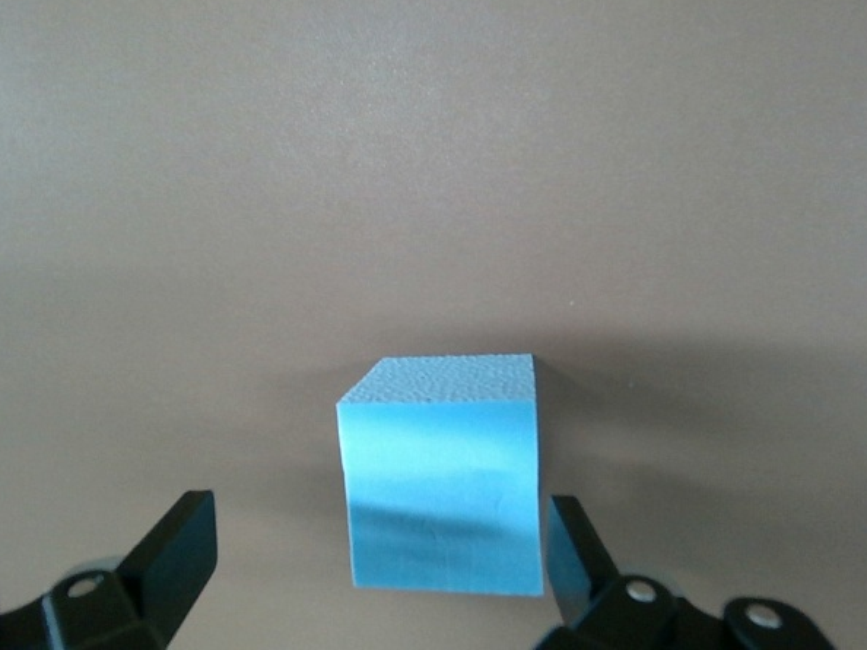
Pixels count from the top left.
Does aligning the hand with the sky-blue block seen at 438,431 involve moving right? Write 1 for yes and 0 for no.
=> 1
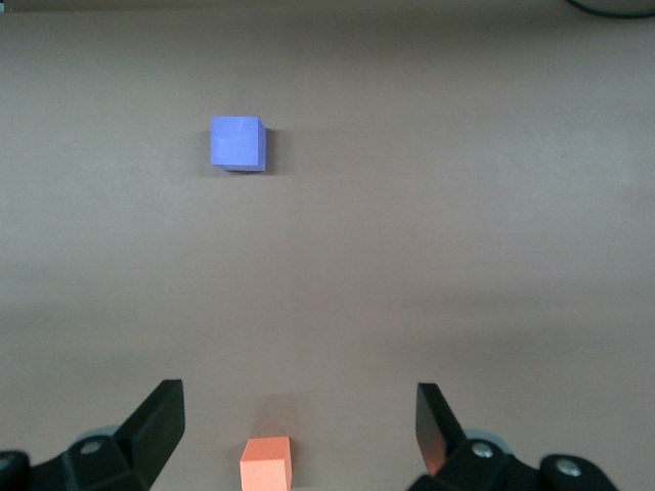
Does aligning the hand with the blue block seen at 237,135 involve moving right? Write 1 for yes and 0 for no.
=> 0
